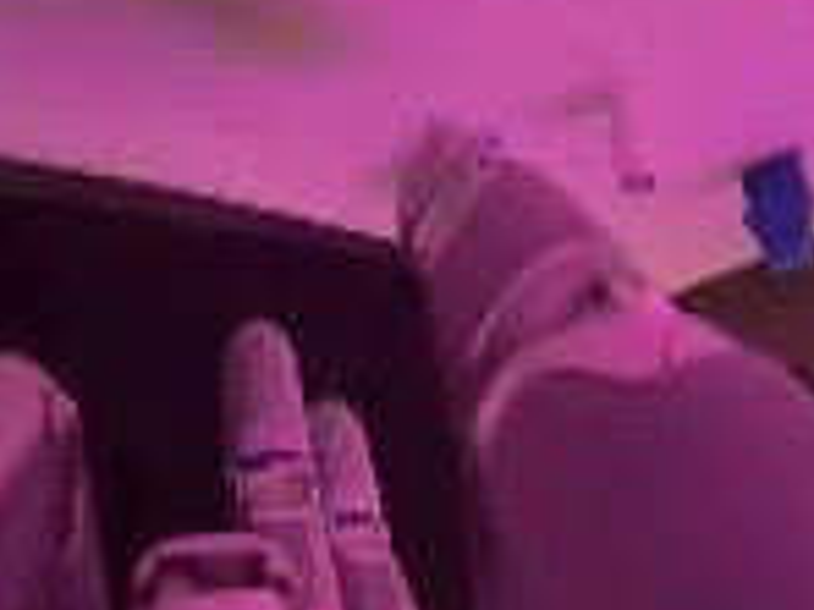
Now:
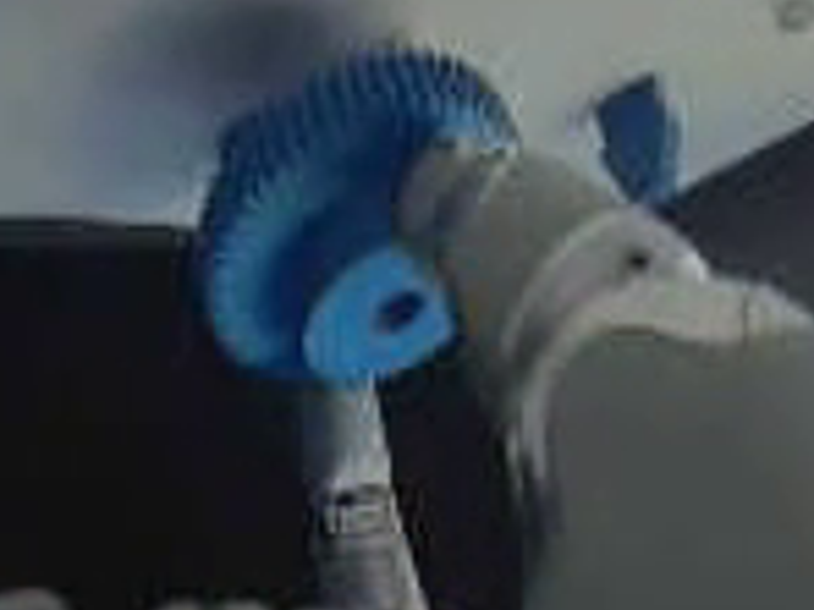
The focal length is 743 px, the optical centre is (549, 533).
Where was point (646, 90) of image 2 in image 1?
[791, 161]
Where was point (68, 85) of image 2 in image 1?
[302, 83]
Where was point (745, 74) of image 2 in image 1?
out of view
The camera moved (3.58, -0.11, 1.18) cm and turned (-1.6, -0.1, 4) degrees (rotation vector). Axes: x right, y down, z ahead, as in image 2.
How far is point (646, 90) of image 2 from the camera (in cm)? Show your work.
Match in image 1: (791, 161)
Lens distortion: too large to triangulate
Estimated depth ≈ 17.0 cm
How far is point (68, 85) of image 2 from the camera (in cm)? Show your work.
Match in image 1: (302, 83)
Lens distortion: too large to triangulate
Estimated depth ≈ 10.4 cm
